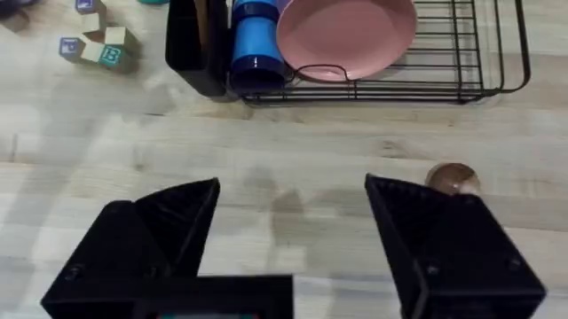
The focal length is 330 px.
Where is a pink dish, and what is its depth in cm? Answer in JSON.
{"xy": [350, 34], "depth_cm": 43.3}
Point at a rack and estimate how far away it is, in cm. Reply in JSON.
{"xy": [438, 74], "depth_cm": 51.3}
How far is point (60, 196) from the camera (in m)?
0.49
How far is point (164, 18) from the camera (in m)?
0.54
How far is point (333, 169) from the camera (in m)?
0.49
